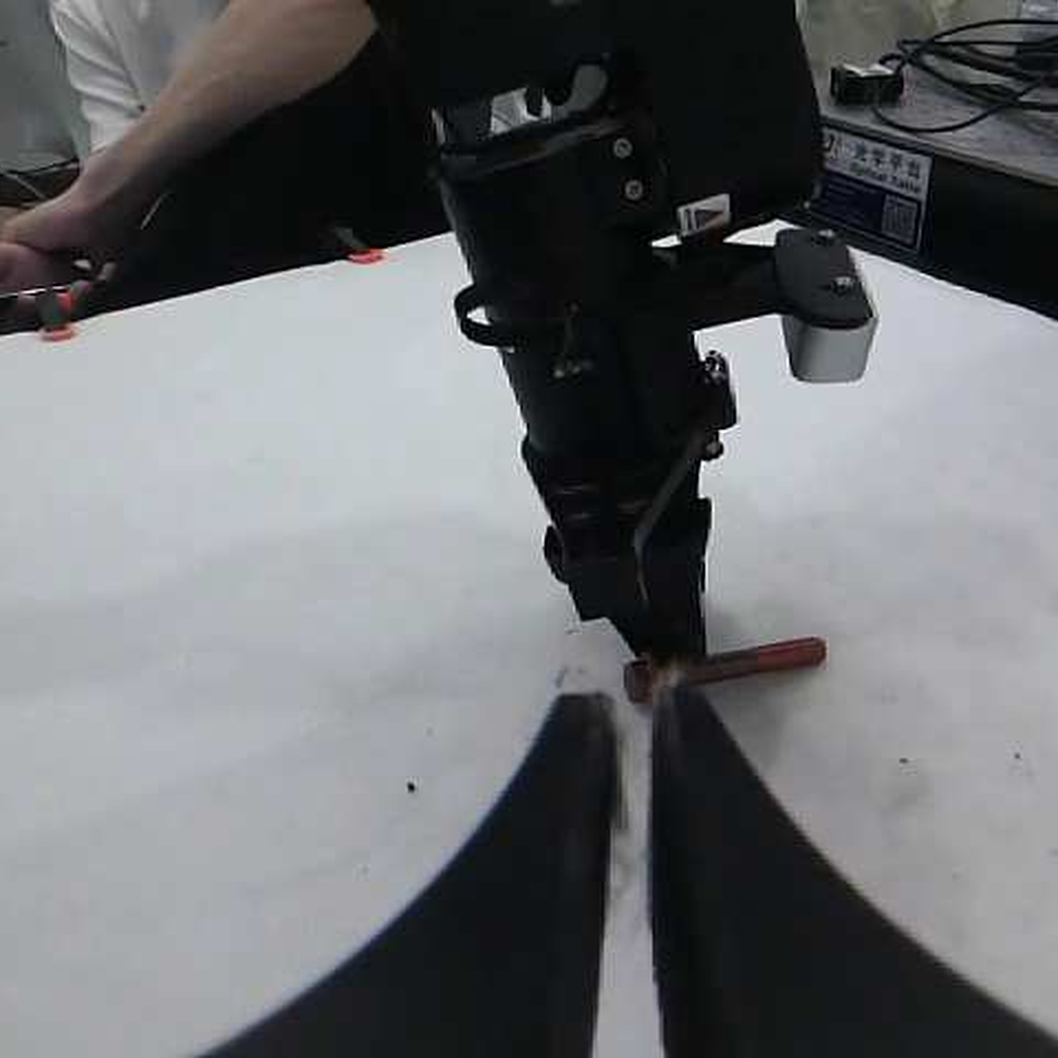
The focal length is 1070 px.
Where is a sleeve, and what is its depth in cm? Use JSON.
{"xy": [111, 100], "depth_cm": 107.1}
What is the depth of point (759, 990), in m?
0.066
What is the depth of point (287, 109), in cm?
82.9
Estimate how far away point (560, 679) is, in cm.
38.5
